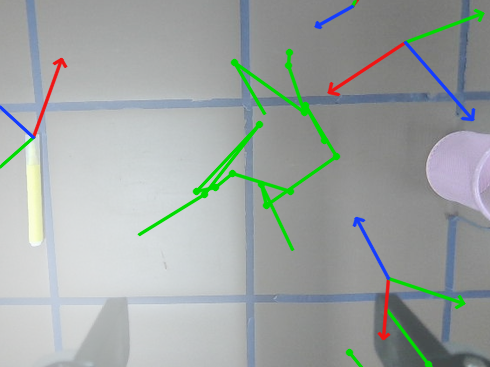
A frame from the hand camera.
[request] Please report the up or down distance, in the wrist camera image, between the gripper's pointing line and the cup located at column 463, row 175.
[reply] Up 15 millimetres
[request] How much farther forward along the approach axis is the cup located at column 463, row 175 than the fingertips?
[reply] 236 millimetres
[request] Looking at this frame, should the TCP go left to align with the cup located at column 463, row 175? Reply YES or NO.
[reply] NO
